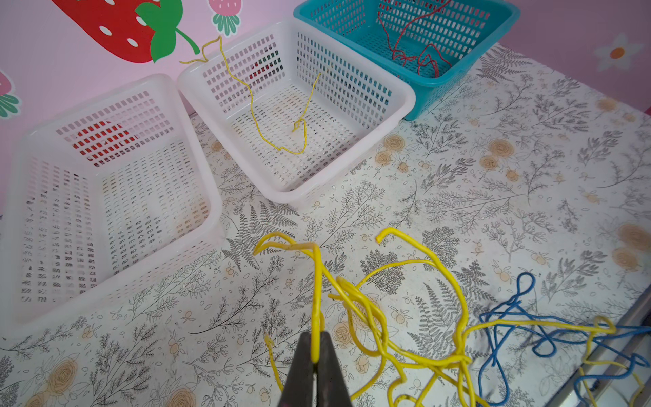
What's the z-distance of the point at (325,43) from the camera? 41.2 centimetres.
Would you say the point at (484,44) is behind the point at (175,171), depth-wise, from the camera's view? No.
From this vantage point, how far off is the point at (563,352)? 27.0 centimetres.
